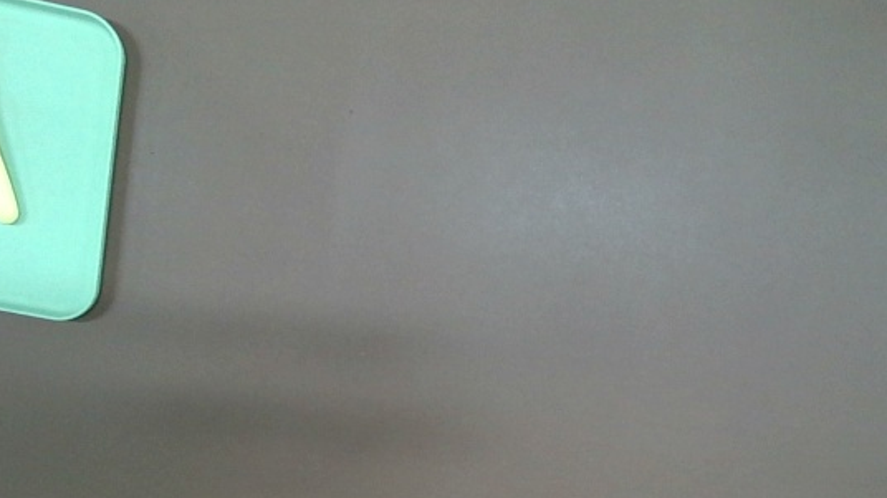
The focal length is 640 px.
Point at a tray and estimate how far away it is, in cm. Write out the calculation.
Location: (55, 55)
Edge pixels: (35, 0), (35, 315)
Size in the image = 315 - 0 = 315 px
Physical size ≈ 26.8 cm
Distance = focal length × physical size / size in the image = 640 × 26.8 / 315 = 54.5 cm
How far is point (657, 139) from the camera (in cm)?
57.6
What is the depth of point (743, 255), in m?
0.594
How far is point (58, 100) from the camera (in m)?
0.549
